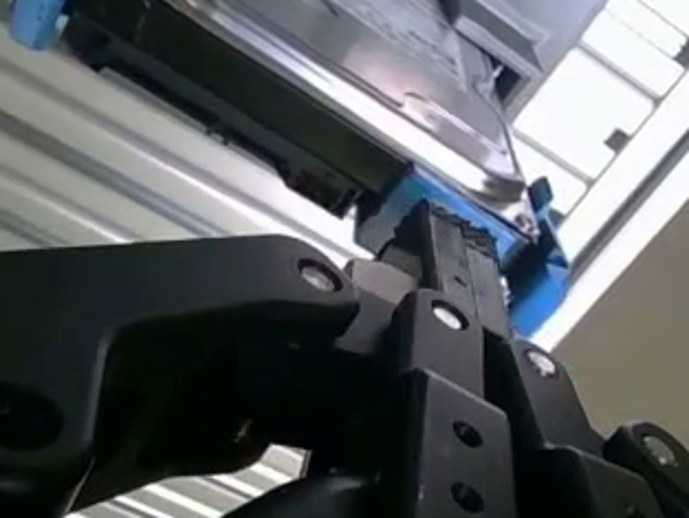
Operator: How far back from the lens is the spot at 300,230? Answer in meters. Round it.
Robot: 0.35 m
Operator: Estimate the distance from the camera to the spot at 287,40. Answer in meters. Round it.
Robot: 0.17 m
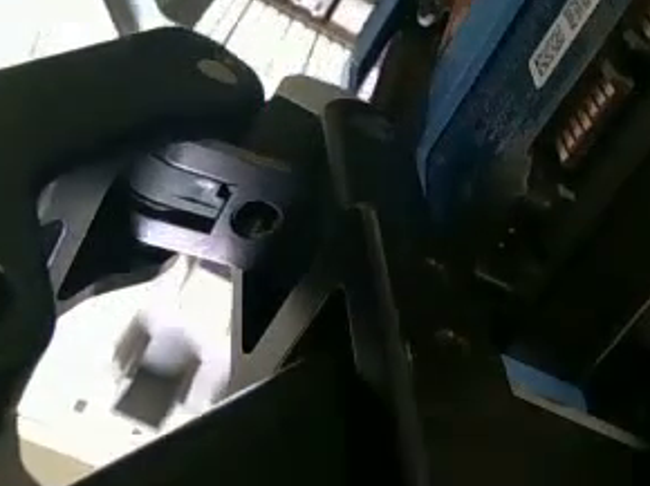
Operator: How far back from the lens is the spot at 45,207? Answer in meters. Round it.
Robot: 0.09 m
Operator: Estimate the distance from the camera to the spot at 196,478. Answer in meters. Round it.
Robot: 0.07 m
